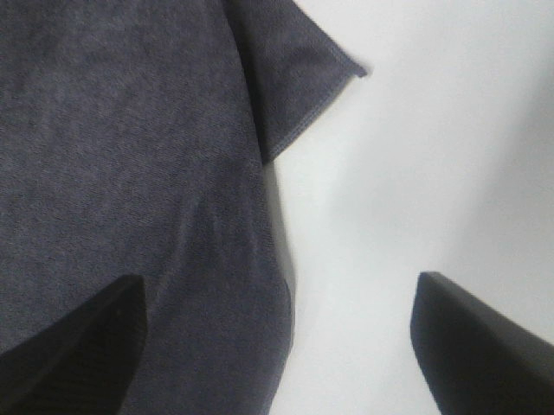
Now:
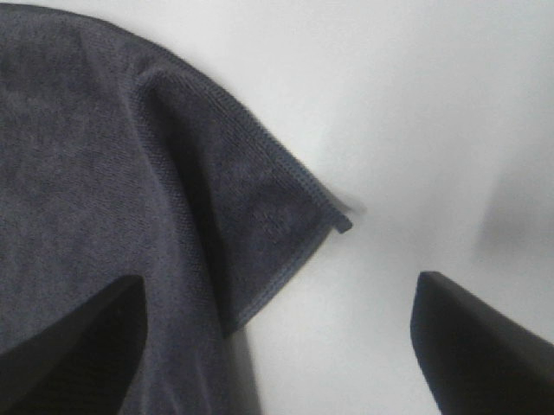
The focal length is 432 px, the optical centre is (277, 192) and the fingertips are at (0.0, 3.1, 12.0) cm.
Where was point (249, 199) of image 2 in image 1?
[288, 59]
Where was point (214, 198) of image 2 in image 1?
[260, 59]
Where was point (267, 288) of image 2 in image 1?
[297, 125]
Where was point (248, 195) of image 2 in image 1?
[287, 56]
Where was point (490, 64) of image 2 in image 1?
out of view
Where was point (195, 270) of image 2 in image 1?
[242, 111]
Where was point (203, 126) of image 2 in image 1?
[254, 3]
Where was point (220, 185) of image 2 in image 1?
[265, 48]
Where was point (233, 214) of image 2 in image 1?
[274, 72]
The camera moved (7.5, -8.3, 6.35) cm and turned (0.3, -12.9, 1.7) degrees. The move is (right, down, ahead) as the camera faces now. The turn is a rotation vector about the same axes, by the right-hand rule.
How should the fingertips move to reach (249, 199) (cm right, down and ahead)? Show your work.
Match in image 1: (288, 59)
Lens distortion: small
Corrected for the turn = (288, 59) rotated by (-0.3, 12.9, -1.7) degrees = (383, 56)
Parallax in y = 56 - 199 = -143 px
Pixels from centre = 56 - 192 = -136 px
Depth = (focal length * move down - pixels from centre * move ahead) / parallax = (432 * (-8.3) - (-136) * 6.35) / (-143) = (-3585.6 - (-863.6)) / (-143) = -2722 / (-143) = 19.0 cm
Right of the camera = (x - centre x) * depth / focal length = (249 - 277) * 19.0 / 432 = -1.2 cm
Down from the camera = (y - centre y) * depth / focal length = (199 - 192) * 19.0 / 432 = 0.3 cm
From the fingertips = (right, down, depth) - fingertips = (-1.2, 0.3, 19.0) - (0.0, 3.1, 12.0) = (-1.2, -2.8, 7.0) cm
Between the fingers? no
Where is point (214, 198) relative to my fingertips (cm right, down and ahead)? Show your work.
Match in image 1: (260, 59)
Lens distortion: small
Corrected for the turn = (260, 59) rotated by (-0.3, 12.9, -1.7) degrees = (354, 59)
Parallax in x = 354 - 214 = 140 px
Pixels from centre = 354 - 277 = 77 px
Depth = (focal length * move right - pixels from centre * move ahead) / parallax = (432 * 7.5 - 77 * 6.35) / 140 = (3240 - 488.95) / 140 = 2751.05 / 140 = 19.7 cm
Right of the camera = (x - centre x) * depth / focal length = (214 - 277) * 19.7 / 432 = -2.9 cm
Down from the camera = (y - centre y) * depth / focal length = (198 - 192) * 19.7 / 432 = 0.3 cm
From the fingertips = (right, down, depth) - fingertips = (-2.9, 0.3, 19.7) - (0.0, 3.1, 12.0) = (-2.9, -2.8, 7.7) cm
Between the fingers? no
